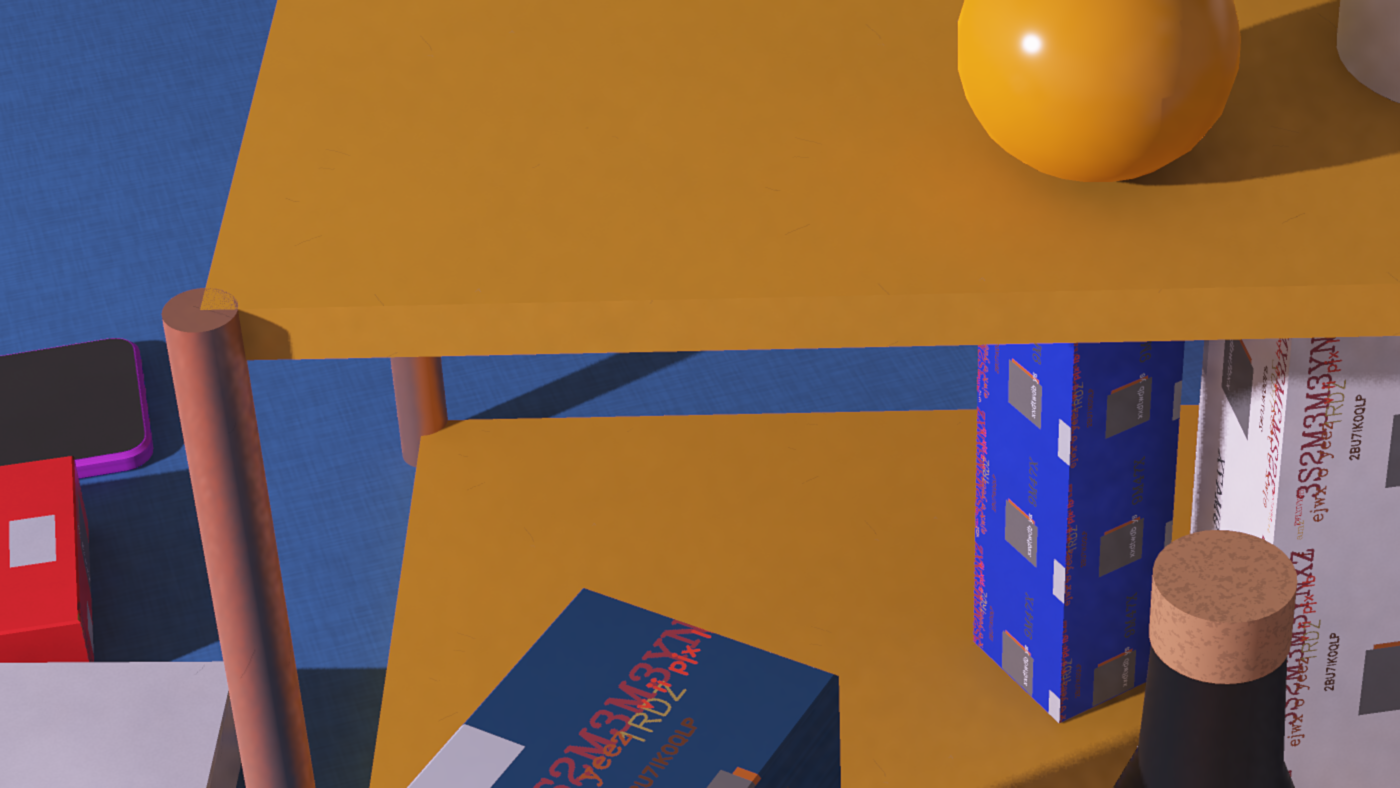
Does the camera see the spot at pixel (1165, 64) at a greater distance than the spot at pixel (1061, 661)? no
Could you work out the distance between the spot at pixel (613, 324) and the spot at pixel (775, 729)? Round it. approx. 10 centimetres
What's the distance to the spot at pixel (775, 729) from the camera position? Round it. approx. 65 centimetres
Range to the spot at pixel (922, 42)? Round it. approx. 77 centimetres
distance from camera to the spot at pixel (1259, 312)? Round it. approx. 68 centimetres
